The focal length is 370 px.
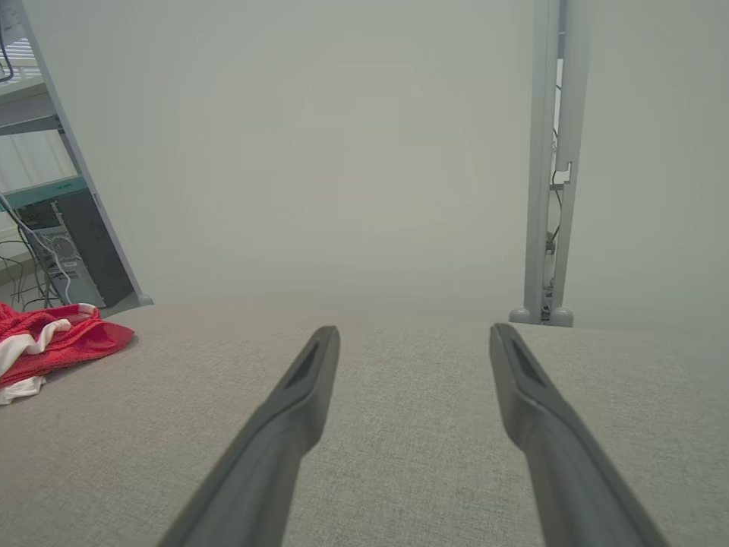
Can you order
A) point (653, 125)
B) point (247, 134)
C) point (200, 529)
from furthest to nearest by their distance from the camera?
point (247, 134) → point (653, 125) → point (200, 529)

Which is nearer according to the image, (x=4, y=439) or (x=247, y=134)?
(x=4, y=439)

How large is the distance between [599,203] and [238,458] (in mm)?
662

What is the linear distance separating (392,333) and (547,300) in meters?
0.401

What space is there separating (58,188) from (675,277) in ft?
5.479

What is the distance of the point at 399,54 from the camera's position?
61.2 centimetres

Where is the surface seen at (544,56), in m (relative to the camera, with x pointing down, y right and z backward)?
(-0.317, 0.261, -0.537)

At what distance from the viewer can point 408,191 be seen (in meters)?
0.684

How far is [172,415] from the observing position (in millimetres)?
341

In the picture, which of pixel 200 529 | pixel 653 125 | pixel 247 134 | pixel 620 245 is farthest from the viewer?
pixel 247 134

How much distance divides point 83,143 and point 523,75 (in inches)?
36.93

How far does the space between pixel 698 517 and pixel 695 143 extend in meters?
0.534

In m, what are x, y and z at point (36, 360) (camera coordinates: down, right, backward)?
(0.095, -0.354, -0.433)

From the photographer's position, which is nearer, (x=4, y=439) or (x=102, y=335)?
(x=4, y=439)

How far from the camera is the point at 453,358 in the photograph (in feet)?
1.164

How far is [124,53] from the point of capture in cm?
79.4

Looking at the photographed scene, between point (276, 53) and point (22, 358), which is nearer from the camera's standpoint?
point (22, 358)

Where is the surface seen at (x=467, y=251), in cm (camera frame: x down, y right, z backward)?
(-4.2, 19.0, -68.2)

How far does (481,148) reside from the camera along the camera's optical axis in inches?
24.12

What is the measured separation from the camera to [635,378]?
0.947 ft

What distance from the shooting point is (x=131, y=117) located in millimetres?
846

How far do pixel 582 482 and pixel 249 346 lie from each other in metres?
0.421

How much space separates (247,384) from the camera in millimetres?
365
